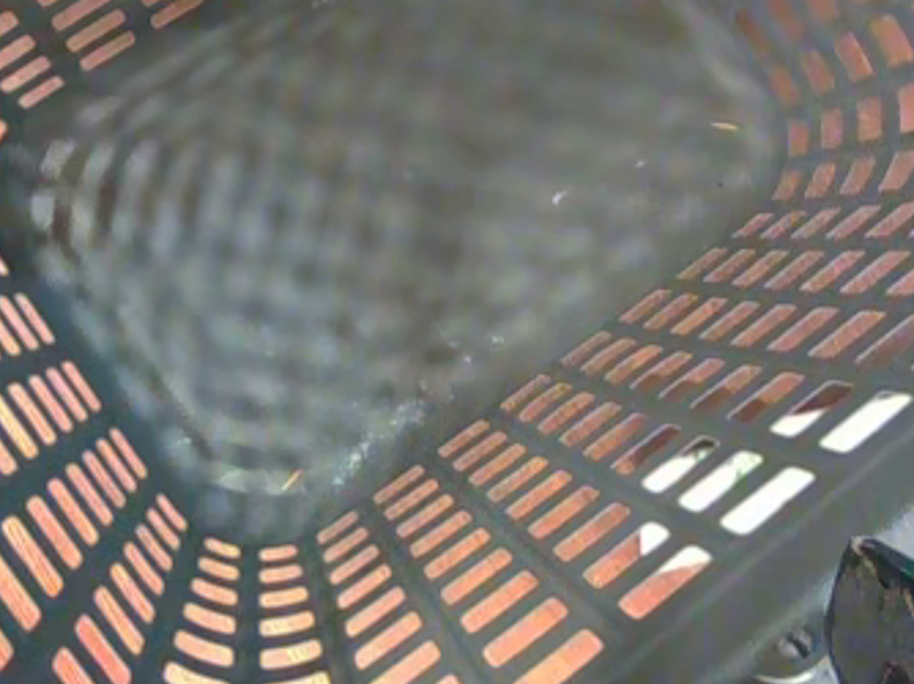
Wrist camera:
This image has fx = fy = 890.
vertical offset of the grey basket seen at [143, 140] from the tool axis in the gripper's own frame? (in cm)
In the gripper's frame, the vertical correction needed to align with the grey basket seen at [143, 140] is 5.0 cm down.

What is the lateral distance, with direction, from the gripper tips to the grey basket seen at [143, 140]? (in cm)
12.0 cm left to line up with the grey basket seen at [143, 140].

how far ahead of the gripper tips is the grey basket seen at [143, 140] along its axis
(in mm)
331 mm.

